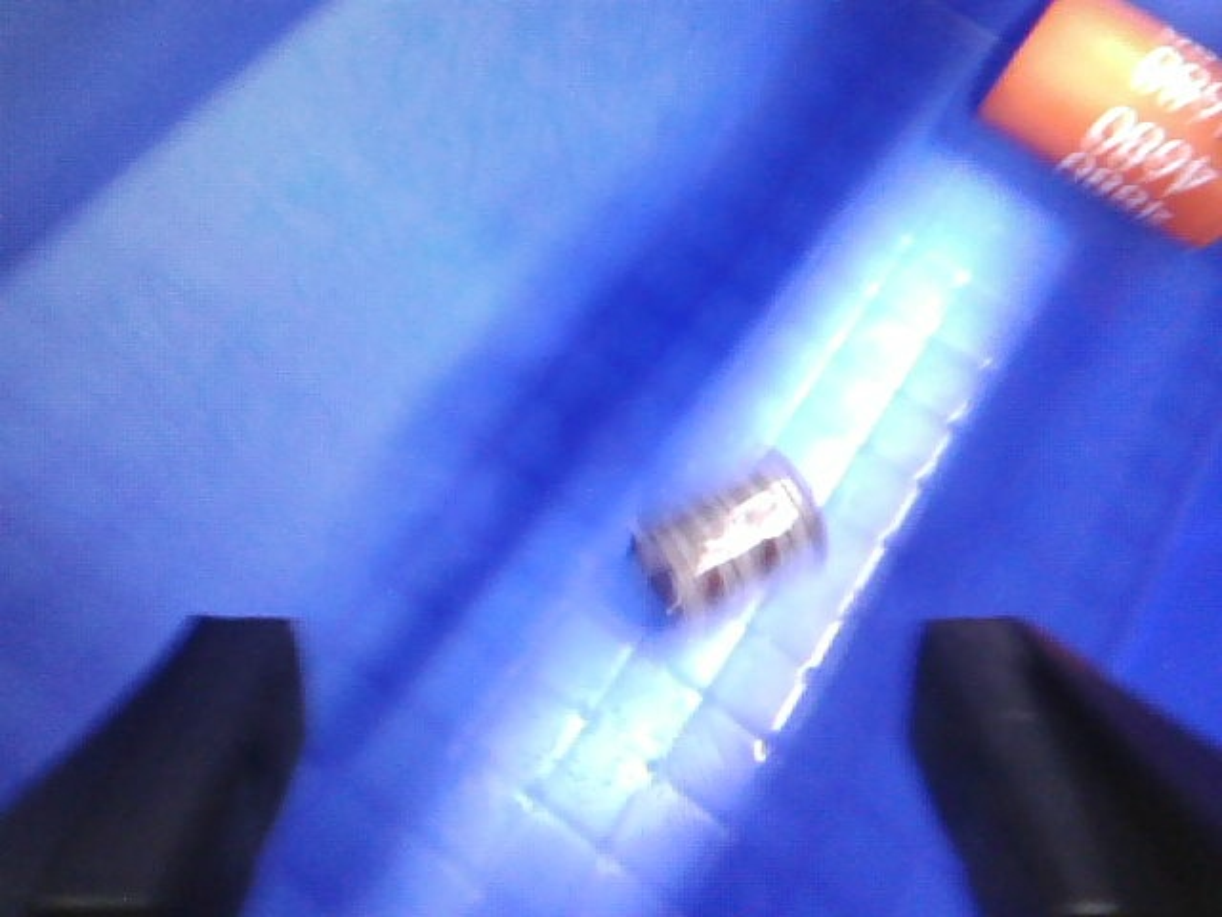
Hey, how wide's the cylindrical capacitor @ (x=701, y=554)?
My estimate is 1.1 in.

How far away from the viewer does the cylindrical capacitor @ (x=701, y=554) sit?
It's about 10.9 in away.

